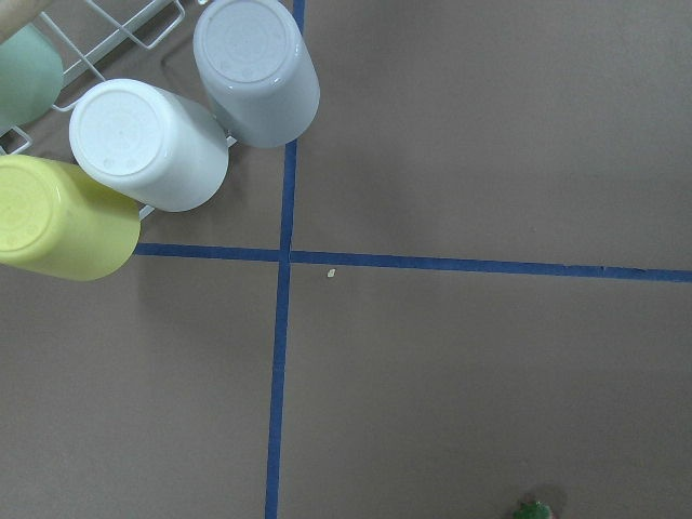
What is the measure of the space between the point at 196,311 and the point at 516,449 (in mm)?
284

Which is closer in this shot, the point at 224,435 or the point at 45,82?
the point at 45,82

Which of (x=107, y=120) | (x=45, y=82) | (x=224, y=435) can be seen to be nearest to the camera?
(x=107, y=120)

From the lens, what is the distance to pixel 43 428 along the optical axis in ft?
1.321

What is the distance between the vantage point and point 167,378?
40.7cm

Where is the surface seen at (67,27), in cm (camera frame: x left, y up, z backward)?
(23.2, 19.6, -41.6)

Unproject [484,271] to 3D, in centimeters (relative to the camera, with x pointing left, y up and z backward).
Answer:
(-11.5, -0.8, -41.6)

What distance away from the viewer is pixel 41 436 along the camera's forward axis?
40.2 cm

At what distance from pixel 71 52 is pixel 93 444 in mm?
320

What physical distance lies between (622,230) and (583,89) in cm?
12.4

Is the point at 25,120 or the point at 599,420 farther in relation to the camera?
the point at 599,420

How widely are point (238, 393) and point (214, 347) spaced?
0.042 metres

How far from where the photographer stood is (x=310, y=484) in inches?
15.95

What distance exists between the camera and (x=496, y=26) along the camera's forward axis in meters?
0.425

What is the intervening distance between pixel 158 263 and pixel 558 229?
0.331 meters

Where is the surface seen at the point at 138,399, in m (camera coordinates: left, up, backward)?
(0.167, -0.111, -0.405)

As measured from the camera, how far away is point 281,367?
0.409 meters

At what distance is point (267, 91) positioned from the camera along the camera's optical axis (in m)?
0.271

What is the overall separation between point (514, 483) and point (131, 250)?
13.56 inches

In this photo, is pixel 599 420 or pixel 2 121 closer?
pixel 2 121

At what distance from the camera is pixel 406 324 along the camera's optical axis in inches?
16.25

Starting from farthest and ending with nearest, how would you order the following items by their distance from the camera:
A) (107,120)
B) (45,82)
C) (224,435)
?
1. (224,435)
2. (45,82)
3. (107,120)

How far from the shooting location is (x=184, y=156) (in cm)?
27.6
